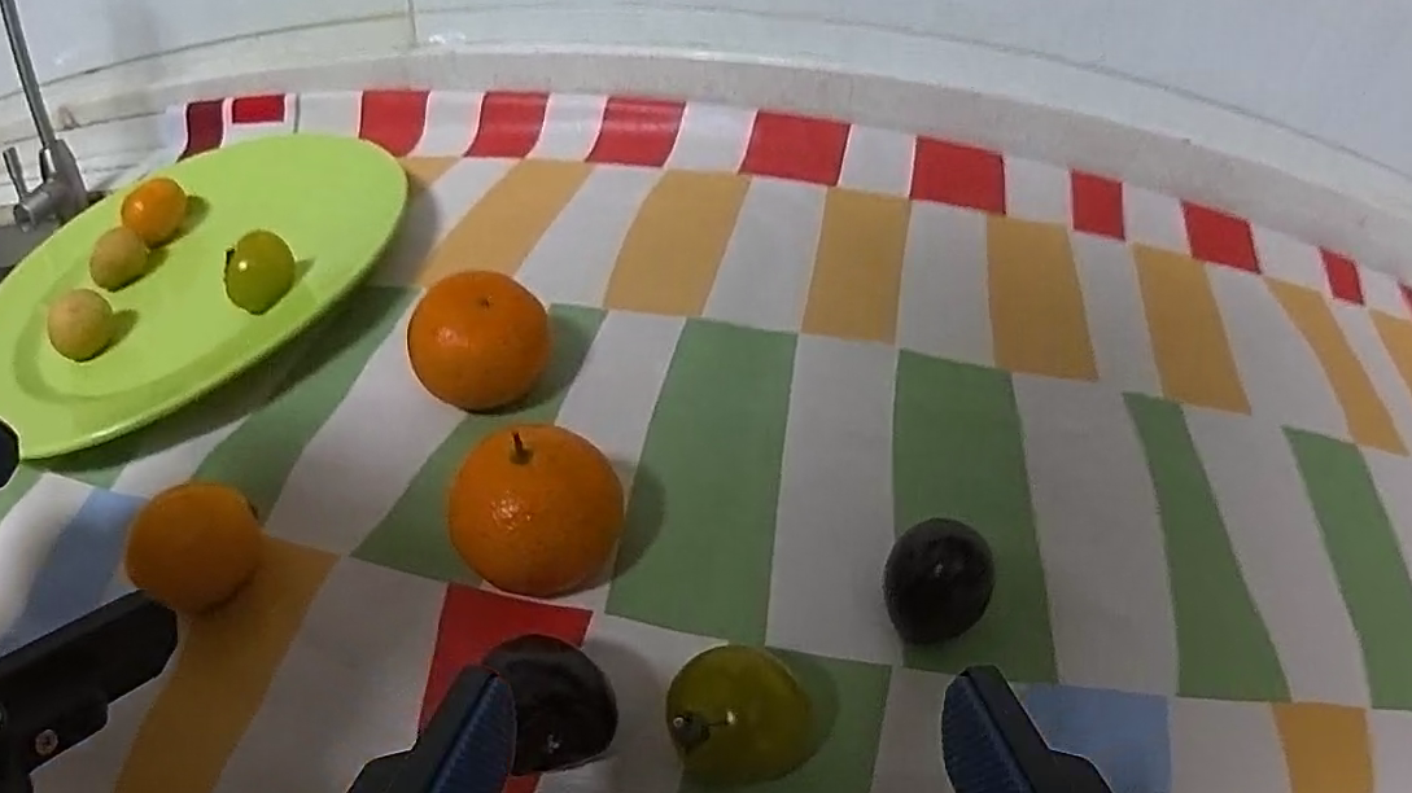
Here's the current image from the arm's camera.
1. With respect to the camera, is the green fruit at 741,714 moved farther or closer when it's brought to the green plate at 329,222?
farther
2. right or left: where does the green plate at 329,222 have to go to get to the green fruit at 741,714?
right
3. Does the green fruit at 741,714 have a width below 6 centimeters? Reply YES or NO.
YES
